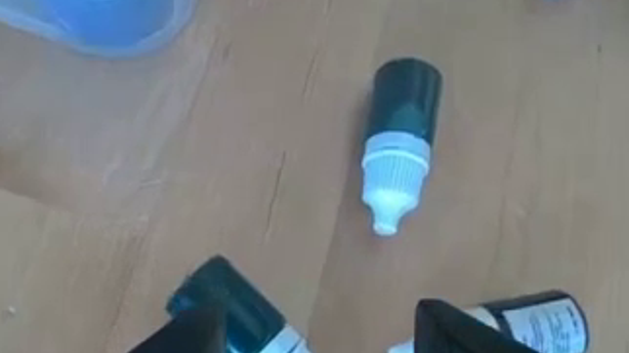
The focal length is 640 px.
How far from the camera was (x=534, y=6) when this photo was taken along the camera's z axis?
0.223 meters

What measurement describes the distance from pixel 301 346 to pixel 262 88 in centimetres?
7.7

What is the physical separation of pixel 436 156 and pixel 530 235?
0.035 meters

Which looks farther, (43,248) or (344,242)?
(344,242)

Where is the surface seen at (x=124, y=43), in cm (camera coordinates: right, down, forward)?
(-5.2, -3.6, 17.2)

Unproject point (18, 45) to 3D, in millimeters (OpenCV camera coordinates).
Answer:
(-81, -36, 171)

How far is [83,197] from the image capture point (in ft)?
0.518

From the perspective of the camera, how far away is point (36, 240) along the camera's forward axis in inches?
5.92

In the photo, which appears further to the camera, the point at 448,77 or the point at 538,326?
the point at 448,77

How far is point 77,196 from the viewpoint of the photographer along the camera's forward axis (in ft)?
0.517

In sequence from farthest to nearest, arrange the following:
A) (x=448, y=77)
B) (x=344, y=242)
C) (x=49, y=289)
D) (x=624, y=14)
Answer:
(x=624, y=14)
(x=448, y=77)
(x=344, y=242)
(x=49, y=289)

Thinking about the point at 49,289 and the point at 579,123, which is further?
the point at 579,123

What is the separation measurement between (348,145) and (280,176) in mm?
23

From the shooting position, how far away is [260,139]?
177 millimetres

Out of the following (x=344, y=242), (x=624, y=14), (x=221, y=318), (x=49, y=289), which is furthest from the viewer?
(x=624, y=14)

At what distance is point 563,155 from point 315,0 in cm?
8.9

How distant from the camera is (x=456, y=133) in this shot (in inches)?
7.64

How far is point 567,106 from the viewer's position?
20.9 centimetres

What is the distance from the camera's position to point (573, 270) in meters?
0.185

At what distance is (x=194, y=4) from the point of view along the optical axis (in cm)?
19.1

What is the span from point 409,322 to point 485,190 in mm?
48

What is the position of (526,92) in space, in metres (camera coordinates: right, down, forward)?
(0.065, -0.025, 0.207)

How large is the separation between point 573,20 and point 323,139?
0.334ft
